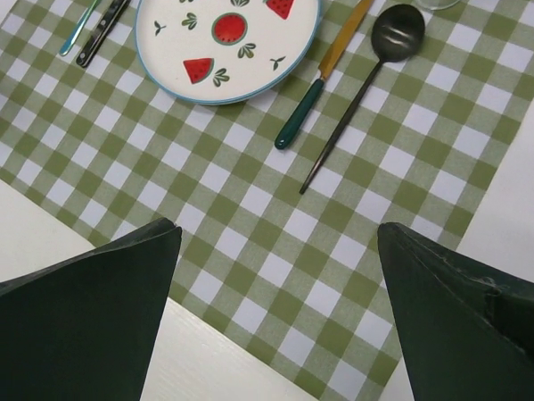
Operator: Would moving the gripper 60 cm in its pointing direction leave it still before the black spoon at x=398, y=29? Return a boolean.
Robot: False
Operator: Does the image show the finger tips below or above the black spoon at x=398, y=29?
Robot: Below
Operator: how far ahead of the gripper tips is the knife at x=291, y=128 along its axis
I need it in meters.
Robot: 0.179
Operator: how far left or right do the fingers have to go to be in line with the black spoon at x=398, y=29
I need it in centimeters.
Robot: 11.1 right
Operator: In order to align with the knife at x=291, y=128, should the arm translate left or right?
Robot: right
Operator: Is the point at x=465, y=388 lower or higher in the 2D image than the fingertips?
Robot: Lower
